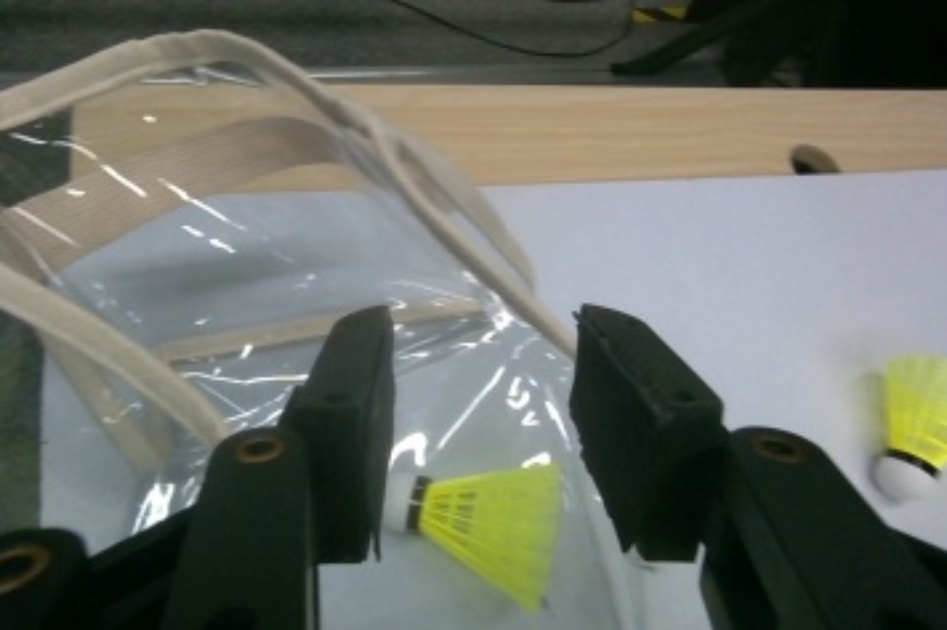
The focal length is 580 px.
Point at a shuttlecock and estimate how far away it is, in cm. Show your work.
Pixel: (940, 392)
Edges: (930, 487), (941, 357)
Size in the image = sqrt((941 - 930)^2 + (487 - 357)^2) = 130 px
True size: about 7.4 cm
Depth = focal length * true size / size in the image = 580 * 7.4 / 130 = 33.0 cm
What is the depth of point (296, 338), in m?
0.30
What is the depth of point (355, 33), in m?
1.35
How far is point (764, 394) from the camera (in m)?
0.35
